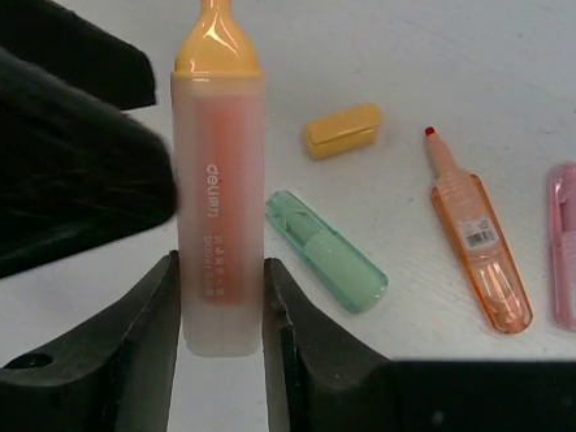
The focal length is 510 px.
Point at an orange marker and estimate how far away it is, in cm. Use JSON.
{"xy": [459, 197], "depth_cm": 27.0}
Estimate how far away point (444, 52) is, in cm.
30.4
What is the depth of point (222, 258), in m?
0.133
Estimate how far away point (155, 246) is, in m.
0.329
